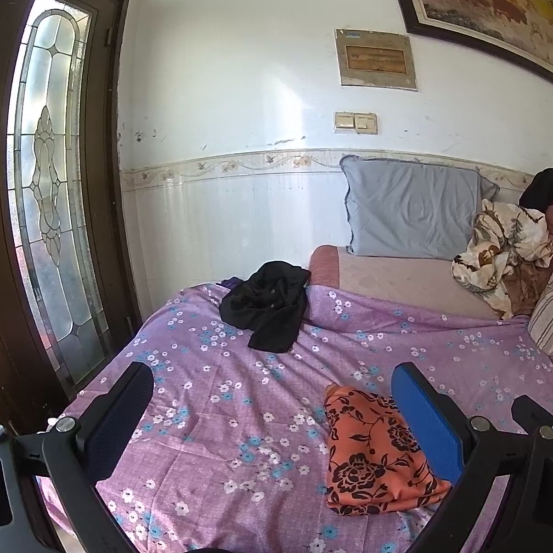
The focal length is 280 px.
Seen from the camera, the grey pillow at (405, 208) lies at a depth of 36.0 inches.
Relative to the camera, the purple flowered bedsheet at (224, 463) sits at a depth of 16.2 inches.
Taking depth into account, the grey pillow at (405, 208) and the purple flowered bedsheet at (224, 463) are 37.6 inches apart.
